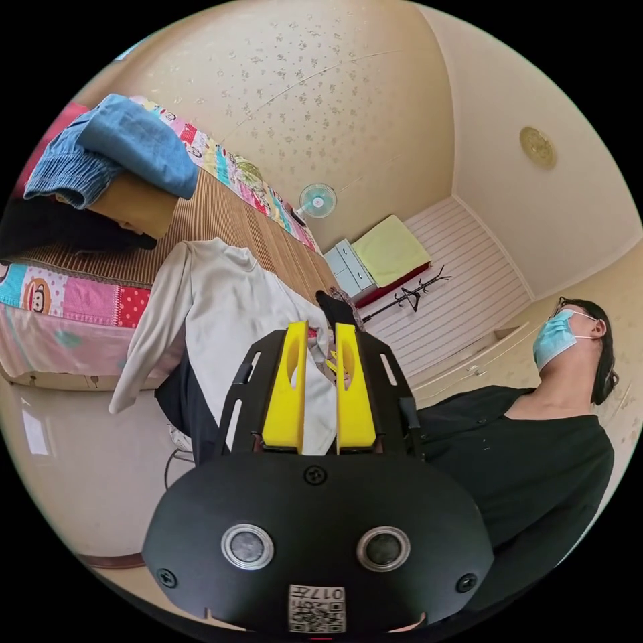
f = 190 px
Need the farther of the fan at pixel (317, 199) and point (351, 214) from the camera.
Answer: Point (351, 214)
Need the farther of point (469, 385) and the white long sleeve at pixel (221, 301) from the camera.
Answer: Point (469, 385)
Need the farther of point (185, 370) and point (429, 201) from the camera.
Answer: Point (429, 201)
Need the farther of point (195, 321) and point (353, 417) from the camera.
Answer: Point (195, 321)
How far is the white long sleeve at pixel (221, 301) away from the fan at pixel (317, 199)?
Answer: 184.4 cm
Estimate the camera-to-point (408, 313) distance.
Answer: 278.8 cm
